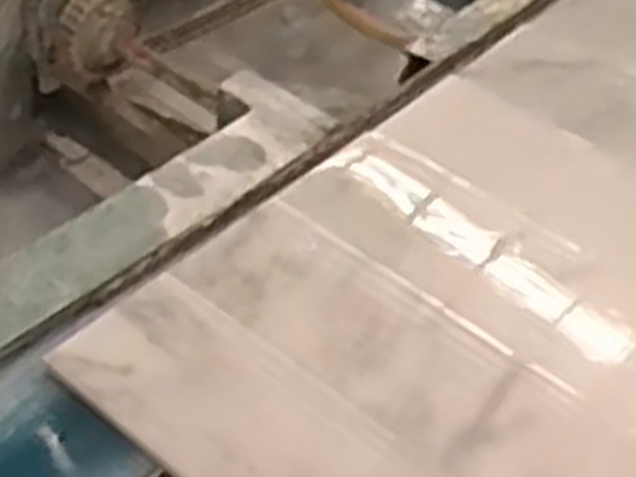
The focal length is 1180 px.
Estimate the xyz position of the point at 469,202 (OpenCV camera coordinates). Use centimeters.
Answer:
(9.9, -2.3, 79.3)

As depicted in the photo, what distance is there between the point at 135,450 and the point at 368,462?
128 mm

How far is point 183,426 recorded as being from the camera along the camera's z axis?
25.32 inches

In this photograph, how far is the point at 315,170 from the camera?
0.803 metres

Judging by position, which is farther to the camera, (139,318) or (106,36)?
(106,36)

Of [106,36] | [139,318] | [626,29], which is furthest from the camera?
[106,36]

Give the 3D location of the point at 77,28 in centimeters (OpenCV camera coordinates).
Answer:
(-32.8, -28.6, 160.1)

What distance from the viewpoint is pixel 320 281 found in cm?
72.4

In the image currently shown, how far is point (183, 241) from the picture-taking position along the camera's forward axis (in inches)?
29.85

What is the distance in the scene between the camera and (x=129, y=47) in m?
1.716

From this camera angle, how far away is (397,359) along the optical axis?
690 mm

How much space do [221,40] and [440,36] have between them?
1.210 metres

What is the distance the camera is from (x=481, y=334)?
0.712m

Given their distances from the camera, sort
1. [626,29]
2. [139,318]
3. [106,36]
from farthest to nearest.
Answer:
1. [106,36]
2. [626,29]
3. [139,318]

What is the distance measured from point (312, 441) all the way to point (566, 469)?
0.141 meters

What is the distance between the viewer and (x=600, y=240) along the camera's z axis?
31.37 inches

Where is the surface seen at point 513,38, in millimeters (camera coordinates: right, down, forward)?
(148, -152, 926)

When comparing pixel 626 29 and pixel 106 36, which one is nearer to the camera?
pixel 626 29

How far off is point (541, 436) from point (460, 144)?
241 millimetres

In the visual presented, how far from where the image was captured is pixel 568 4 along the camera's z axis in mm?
970

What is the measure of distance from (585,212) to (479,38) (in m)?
0.198

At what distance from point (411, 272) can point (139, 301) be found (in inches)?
6.58
